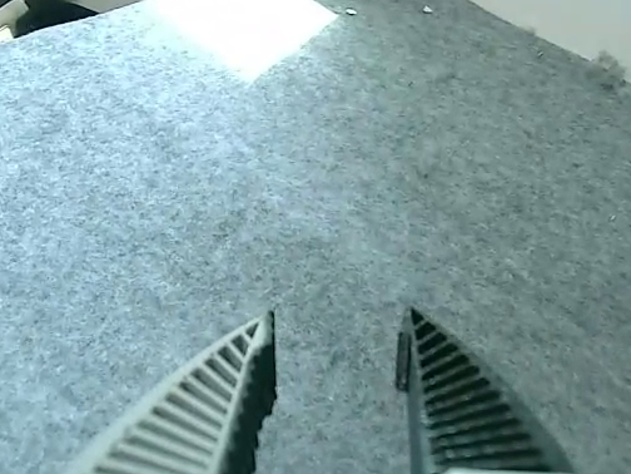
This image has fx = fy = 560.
1. How far is pixel (591, 57) from me, looking through this camera in cm? Number only.
42.0
2. Please tell me the depth of pixel (112, 99) as seen from the camera. Give it in cm. Number only.
32.2
3. How far from the camera would you say pixel (159, 88) is in cm? Number only.
33.1
4. Along the viewing direction, how far away is pixel (189, 188) in cm? Number only.
28.5
5. How far from pixel (40, 393) is pixel (189, 188) in cm? Number only.
11.5
